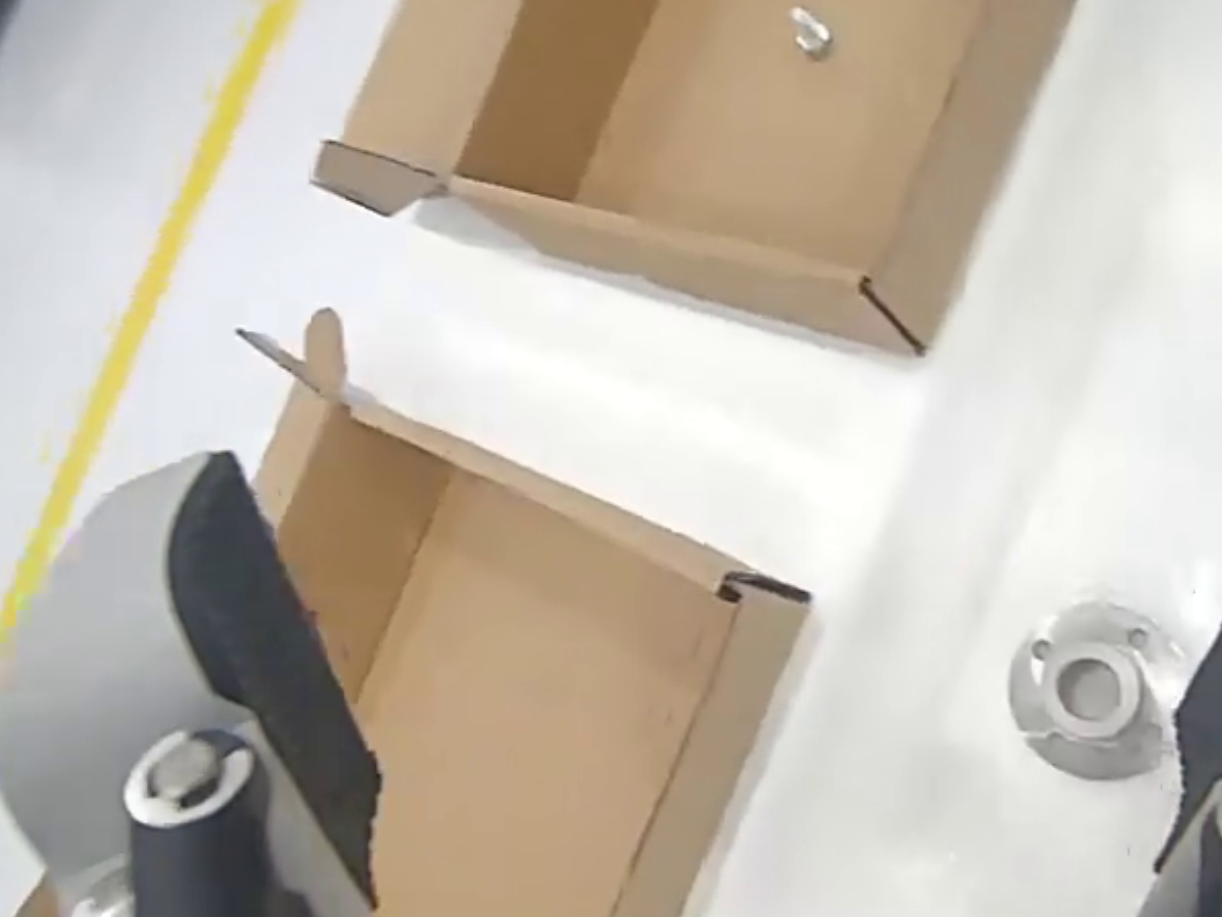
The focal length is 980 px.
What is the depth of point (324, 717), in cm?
10.9
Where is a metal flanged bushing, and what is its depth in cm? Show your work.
Location: (1083, 686)
Edge pixels: (1090, 602), (1090, 778)
Size in pixels = 778 - 602 = 176 px
Physical size: about 5.6 cm
Distance = focal length * physical size / size in pixels = 980 * 5.6 / 176 = 31.2 cm
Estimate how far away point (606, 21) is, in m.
0.456
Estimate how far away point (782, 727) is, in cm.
36.7
